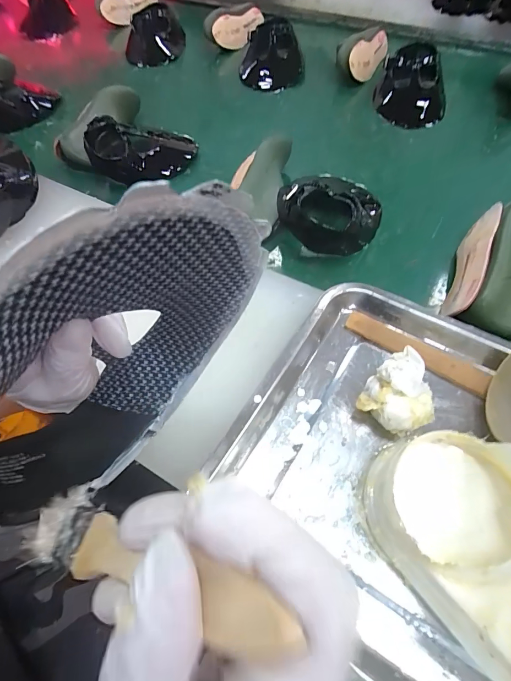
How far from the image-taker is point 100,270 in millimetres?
129

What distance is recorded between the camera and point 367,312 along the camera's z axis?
1.184 feet

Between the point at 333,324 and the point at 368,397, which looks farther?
the point at 333,324

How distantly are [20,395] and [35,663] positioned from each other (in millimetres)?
209

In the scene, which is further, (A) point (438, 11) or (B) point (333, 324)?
(A) point (438, 11)

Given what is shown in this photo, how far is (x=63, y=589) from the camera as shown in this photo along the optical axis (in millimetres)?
286

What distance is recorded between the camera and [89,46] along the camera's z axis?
102.6cm

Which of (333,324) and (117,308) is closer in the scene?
(117,308)

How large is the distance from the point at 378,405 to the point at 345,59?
0.72m

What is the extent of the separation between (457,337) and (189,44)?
103.9 centimetres

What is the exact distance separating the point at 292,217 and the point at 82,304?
0.37 meters

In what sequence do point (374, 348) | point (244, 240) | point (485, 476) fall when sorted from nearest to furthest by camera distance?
point (244, 240)
point (485, 476)
point (374, 348)

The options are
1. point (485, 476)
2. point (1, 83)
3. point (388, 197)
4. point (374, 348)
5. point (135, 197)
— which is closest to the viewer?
point (135, 197)

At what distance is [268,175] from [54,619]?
53.3 centimetres

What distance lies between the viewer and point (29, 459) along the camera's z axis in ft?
0.67

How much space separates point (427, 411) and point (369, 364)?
6.7cm

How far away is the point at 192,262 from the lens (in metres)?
0.16

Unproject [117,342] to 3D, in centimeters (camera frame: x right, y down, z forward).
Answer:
(-8.2, 0.1, 21.1)

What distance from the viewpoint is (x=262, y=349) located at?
365 millimetres

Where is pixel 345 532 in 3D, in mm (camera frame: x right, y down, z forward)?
(67, 143, 264)

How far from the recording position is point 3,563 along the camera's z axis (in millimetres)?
292

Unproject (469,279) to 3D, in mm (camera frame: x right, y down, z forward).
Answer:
(242, -69, 400)

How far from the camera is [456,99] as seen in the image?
0.90 m
